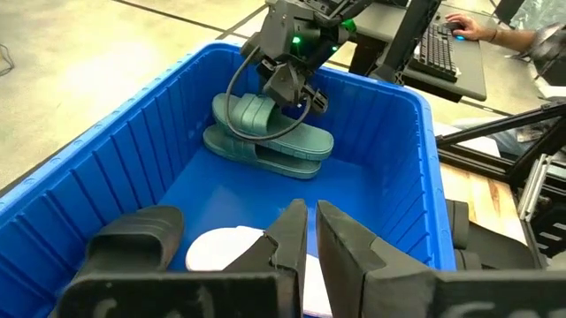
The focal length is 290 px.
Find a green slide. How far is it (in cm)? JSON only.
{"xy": [242, 151], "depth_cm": 57.9}
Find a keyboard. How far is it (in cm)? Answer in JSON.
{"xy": [431, 61], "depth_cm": 89.0}
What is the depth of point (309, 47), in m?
0.434
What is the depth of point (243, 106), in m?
0.551
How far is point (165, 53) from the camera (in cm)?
237.6
